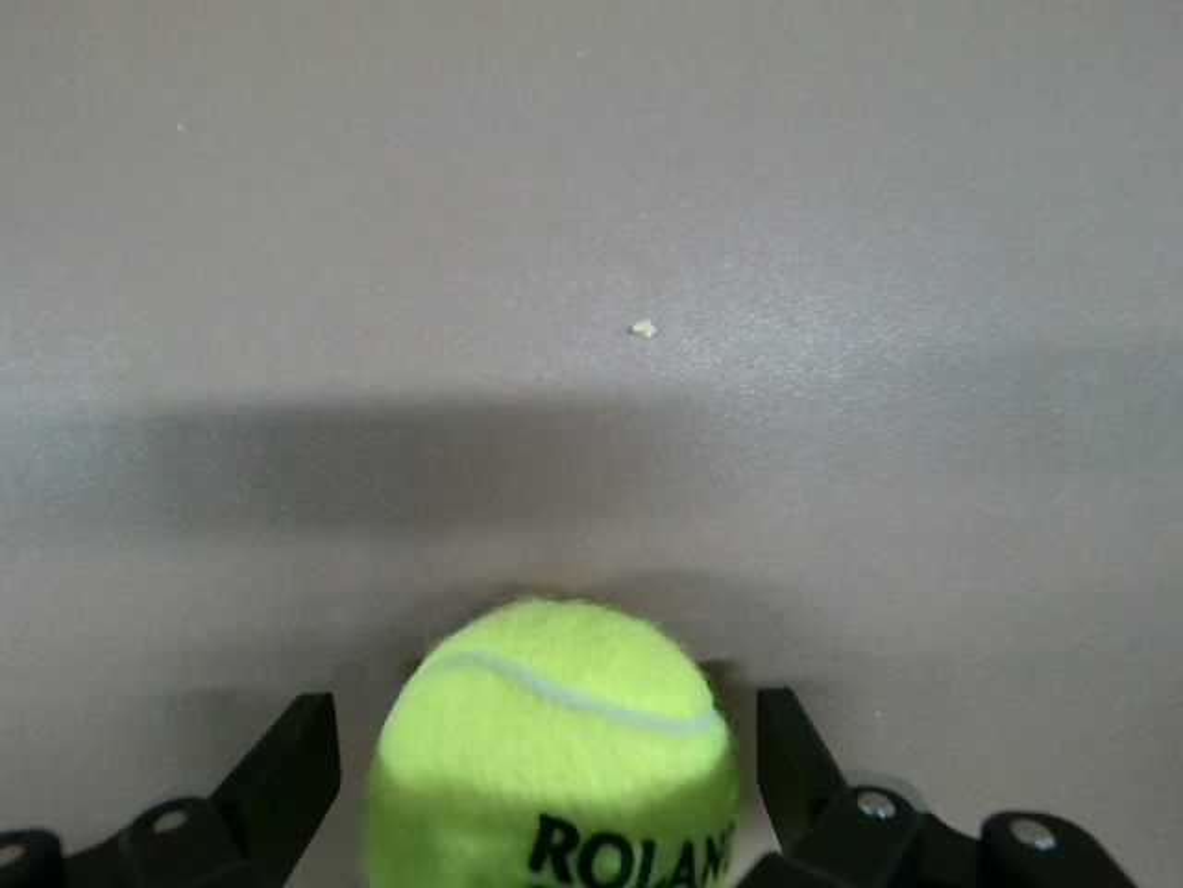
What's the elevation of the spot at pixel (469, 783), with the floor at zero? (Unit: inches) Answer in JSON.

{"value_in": 2}

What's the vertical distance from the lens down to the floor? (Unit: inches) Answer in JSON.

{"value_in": 6}

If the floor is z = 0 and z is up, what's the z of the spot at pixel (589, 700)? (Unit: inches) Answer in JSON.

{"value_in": 2}

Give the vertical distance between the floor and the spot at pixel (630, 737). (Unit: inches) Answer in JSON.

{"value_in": 2}

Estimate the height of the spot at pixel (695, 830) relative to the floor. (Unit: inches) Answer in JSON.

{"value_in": 2}

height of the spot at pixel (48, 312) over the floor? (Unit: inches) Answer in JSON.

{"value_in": 0}

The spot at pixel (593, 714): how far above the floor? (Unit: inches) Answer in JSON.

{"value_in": 2}

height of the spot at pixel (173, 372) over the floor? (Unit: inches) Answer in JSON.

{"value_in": 0}

